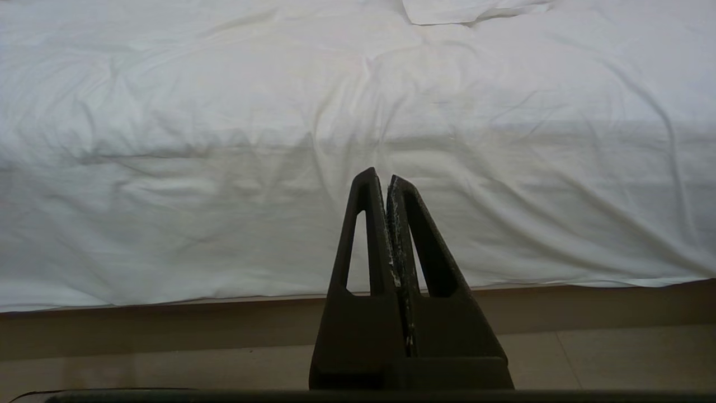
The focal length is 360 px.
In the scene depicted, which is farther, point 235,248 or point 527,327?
point 527,327

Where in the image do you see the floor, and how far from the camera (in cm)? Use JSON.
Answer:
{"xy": [167, 369], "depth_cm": 72.8}

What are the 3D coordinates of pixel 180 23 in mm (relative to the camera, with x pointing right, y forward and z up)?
(-256, 519, 260)

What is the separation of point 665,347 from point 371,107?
834mm

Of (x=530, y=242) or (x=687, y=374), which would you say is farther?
(x=687, y=374)

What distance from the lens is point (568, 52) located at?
0.414 meters

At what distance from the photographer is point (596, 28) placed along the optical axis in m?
0.475

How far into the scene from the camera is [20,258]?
453mm

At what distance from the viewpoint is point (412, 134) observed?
1.188ft

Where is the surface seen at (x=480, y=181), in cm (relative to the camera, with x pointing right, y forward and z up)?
(12.9, 38.1, 2.4)

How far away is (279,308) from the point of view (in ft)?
2.619

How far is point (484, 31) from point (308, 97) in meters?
0.273

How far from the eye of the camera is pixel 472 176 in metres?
0.379

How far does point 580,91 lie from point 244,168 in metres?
0.358

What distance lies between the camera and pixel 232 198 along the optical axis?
0.395 m

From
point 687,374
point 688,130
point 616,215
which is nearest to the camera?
point 688,130

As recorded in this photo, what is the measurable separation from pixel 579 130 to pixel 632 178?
0.291 feet

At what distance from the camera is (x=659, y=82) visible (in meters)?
0.386
